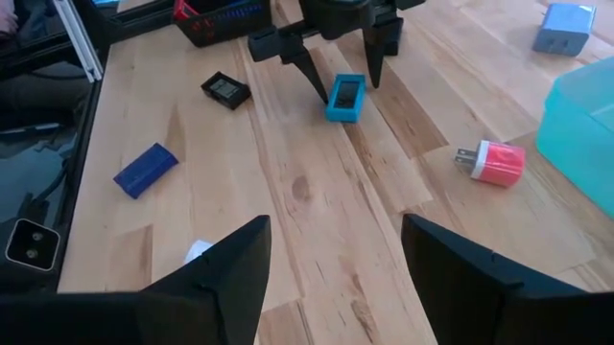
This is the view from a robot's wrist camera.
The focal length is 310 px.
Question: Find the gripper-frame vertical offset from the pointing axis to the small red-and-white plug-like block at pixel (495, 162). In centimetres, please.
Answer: Go 3 cm down.

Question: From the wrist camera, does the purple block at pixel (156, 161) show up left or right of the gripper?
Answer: Looks like left.

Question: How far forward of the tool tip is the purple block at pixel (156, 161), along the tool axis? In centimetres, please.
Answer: Roughly 23 cm ahead of the tips.

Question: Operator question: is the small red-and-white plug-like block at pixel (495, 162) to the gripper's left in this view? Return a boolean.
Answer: false

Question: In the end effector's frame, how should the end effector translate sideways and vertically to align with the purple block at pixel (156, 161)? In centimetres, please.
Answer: Shift 19 cm left and 5 cm down.

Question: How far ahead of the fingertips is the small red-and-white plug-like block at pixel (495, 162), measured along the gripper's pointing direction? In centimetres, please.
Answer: 15 cm more.

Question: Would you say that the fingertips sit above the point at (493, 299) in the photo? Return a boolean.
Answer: True.

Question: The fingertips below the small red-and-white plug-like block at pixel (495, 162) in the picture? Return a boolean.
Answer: True.

